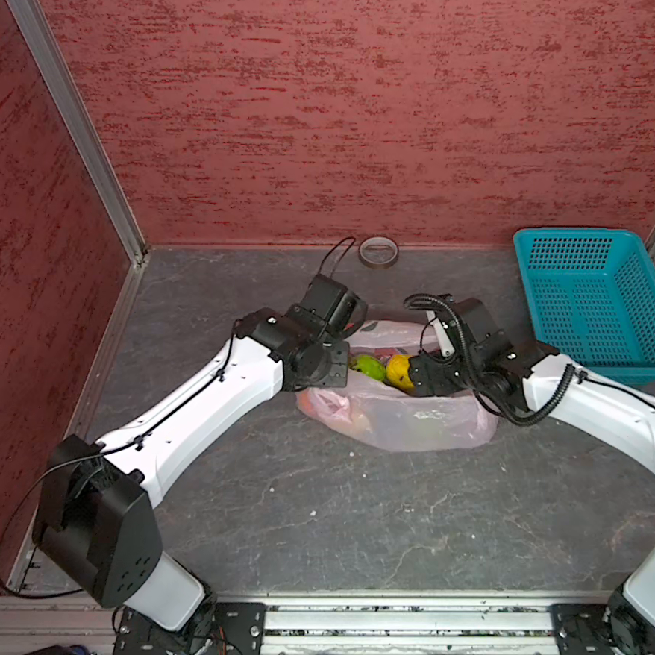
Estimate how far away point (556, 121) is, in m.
1.025
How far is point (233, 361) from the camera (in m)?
0.543
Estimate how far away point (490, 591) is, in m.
0.799
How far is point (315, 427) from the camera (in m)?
0.961
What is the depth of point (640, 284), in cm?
108.4
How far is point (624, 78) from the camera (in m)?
0.957
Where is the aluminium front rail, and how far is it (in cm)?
(345, 632), 76.5 cm
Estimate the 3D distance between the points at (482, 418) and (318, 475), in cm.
30.3
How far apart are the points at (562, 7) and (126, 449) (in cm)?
88.0
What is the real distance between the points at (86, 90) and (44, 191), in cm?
20.6
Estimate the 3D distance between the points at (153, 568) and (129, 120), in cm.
83.4
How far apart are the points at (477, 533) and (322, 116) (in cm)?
76.9
